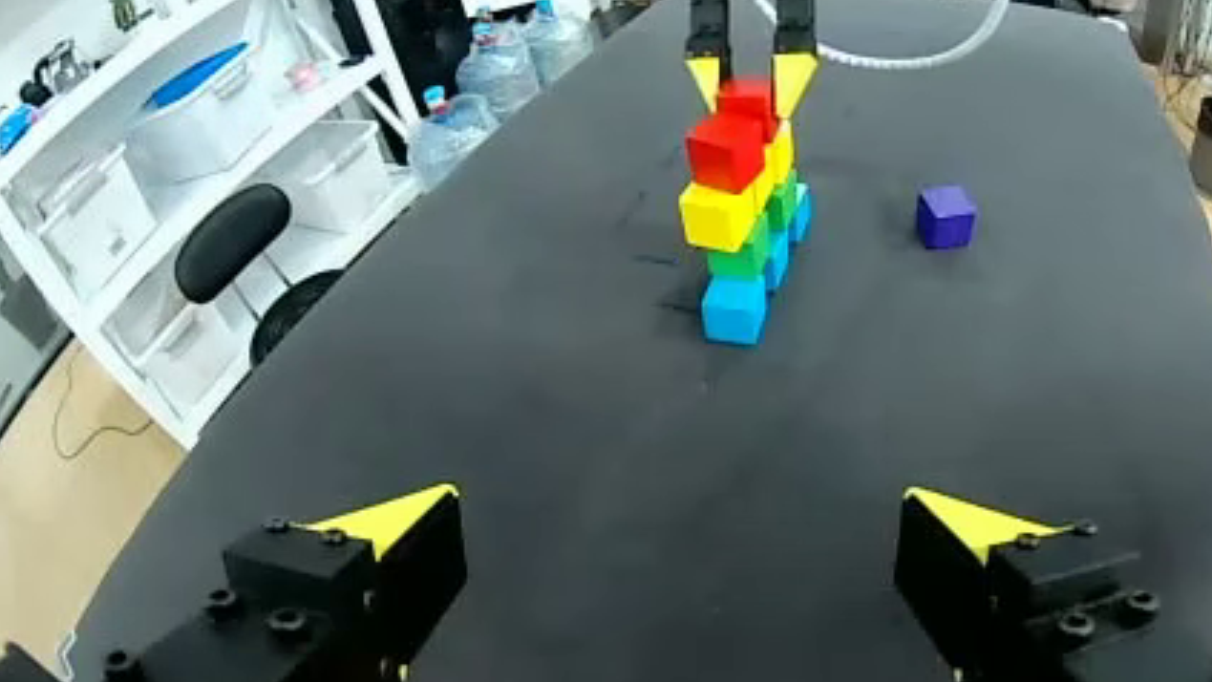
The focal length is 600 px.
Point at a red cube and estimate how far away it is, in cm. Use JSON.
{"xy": [723, 147], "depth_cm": 30.1}
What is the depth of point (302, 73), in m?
1.463
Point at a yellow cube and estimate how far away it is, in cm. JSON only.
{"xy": [717, 219], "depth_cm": 31.5}
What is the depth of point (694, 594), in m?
0.251
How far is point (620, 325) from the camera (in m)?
0.385
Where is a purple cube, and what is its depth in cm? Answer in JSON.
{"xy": [946, 213], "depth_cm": 36.8}
